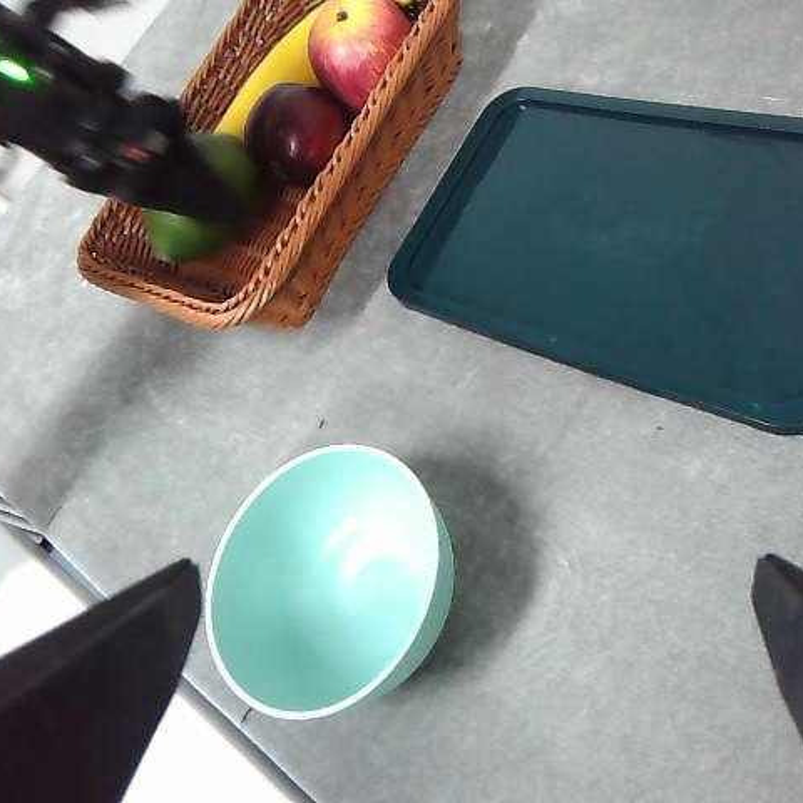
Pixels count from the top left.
Q1. Which side of the frame should the arm head for if it wants to avoid the avocado: right or left?
A: right B: left
A1. A

Q2. If this photo were flipped horizontally, which side would the avocado be on, right or left?
A: left B: right
A2. B

